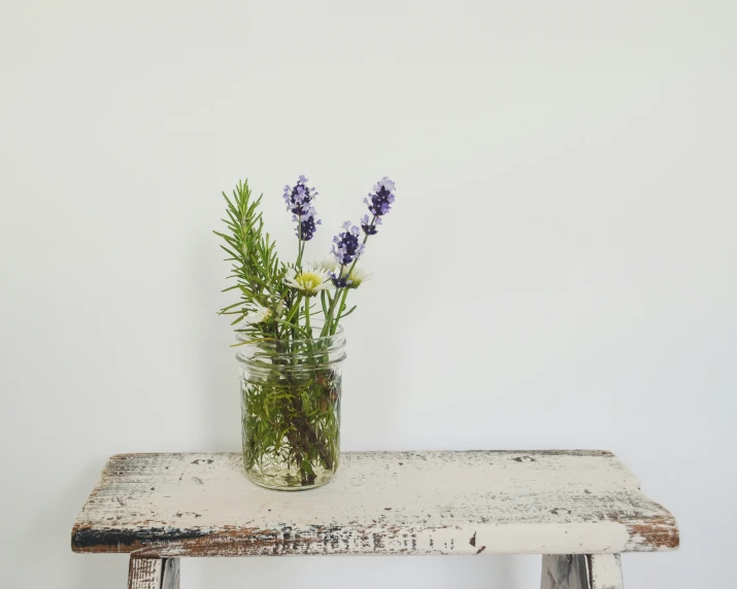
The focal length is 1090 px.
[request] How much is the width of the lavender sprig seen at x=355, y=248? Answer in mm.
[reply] about 23 millimeters
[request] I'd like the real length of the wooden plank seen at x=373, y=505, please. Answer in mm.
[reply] about 436 millimeters
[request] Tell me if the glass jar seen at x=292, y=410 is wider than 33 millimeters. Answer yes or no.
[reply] yes
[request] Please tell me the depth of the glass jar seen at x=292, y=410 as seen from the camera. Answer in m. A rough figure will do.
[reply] about 0.84 meters
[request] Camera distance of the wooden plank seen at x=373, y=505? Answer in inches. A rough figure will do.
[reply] about 33 inches
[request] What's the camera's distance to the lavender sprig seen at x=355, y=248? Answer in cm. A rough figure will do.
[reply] about 83 centimeters
